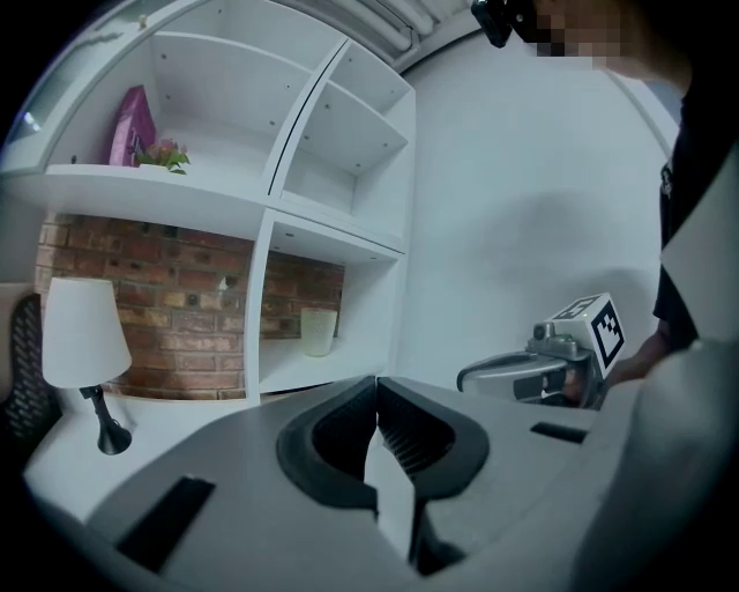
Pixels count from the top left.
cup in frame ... yes
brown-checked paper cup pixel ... not in this picture
